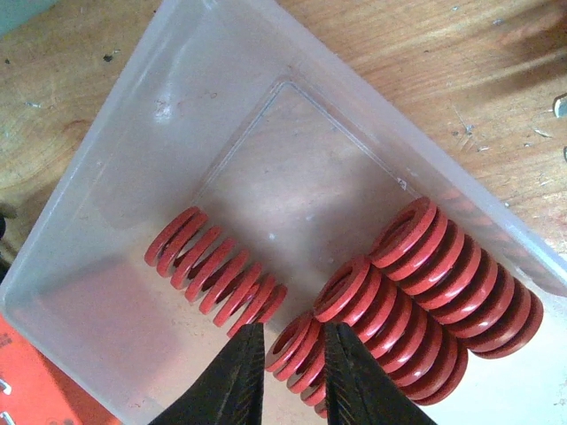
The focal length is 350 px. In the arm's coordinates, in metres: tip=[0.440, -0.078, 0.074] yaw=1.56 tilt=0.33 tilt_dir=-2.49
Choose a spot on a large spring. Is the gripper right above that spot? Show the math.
Large spring: pixel (190, 252)
Where the gripper would land: (319, 270)
Gap right in the image: about -0.043 m
Gap up in the image: about 0.015 m
Image right, in the arm's axes = (cos(yaw), sin(yaw)) = (cos(1.56), sin(1.56)) = (0.011, 1.000)
Image up, in the arm's axes = (-sin(yaw), cos(yaw)) = (-1.000, 0.011)
Move = gap right * image right + gap up * image up = -0.043 * (0.011, 1.000) + 0.015 * (-1.000, 0.011) = (-0.015, -0.043) m
New position = tip + move = (0.440, -0.078) + (-0.015, -0.043) = (0.425, -0.121) m
Length of the move = sqrt((-0.015)^2 + (-0.043)^2) = 0.046 m
Lined up (within 0.02 m)? 0.046 >= 0.02, so no
